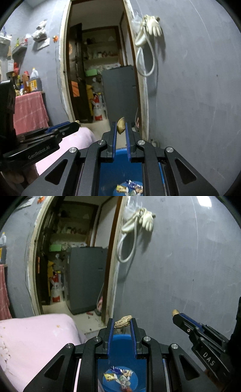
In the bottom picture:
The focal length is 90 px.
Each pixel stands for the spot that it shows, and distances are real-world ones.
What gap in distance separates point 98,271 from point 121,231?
24.25 inches

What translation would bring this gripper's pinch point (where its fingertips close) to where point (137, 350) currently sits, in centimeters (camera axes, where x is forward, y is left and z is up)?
(-6.4, -1.4, -0.8)

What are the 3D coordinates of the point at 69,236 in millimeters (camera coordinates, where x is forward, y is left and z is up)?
(1310, 1012, 1203)

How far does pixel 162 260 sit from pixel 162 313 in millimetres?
372

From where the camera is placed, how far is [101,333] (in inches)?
3.61

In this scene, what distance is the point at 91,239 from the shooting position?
1515 millimetres

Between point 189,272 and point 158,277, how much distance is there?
229 mm

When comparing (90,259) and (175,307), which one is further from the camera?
(90,259)

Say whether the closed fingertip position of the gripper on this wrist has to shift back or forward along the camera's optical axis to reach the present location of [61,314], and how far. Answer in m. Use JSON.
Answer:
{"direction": "forward", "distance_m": 0.184}

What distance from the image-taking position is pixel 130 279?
0.824 metres

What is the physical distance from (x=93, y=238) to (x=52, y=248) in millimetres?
815

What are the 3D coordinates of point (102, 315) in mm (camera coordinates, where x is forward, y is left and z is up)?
(1062, 219, -214)

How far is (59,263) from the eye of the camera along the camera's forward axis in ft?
3.991

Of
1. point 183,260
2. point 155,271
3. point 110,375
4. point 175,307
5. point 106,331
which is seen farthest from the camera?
point 155,271

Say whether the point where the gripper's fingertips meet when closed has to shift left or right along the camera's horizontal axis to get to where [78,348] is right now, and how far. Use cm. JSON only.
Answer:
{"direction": "left", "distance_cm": 3.9}

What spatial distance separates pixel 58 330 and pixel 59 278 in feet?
4.608

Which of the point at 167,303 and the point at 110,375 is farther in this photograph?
the point at 167,303

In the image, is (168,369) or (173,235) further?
(173,235)

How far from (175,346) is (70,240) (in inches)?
80.20

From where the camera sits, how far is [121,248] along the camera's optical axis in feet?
2.408

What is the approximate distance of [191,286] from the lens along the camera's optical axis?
419 millimetres

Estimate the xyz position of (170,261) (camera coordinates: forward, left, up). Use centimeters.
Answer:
(50.5, -32.2, 23.1)

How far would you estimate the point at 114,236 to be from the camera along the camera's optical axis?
70.8cm

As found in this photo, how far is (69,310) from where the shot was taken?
1.171 m

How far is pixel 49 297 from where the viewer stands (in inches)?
47.04

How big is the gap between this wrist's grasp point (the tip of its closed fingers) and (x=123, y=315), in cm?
85.5

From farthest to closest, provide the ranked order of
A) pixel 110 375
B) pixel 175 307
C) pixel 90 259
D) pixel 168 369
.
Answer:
pixel 90 259
pixel 175 307
pixel 110 375
pixel 168 369
